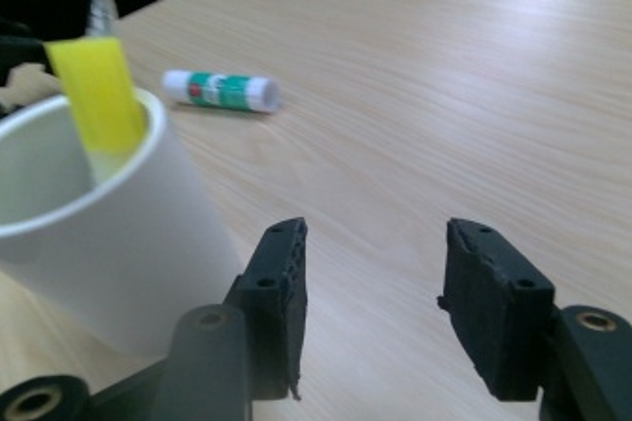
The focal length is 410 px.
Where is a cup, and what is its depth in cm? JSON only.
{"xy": [83, 235], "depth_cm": 13.5}
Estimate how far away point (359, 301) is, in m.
0.202
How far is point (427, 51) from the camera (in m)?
0.347
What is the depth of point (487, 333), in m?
0.081
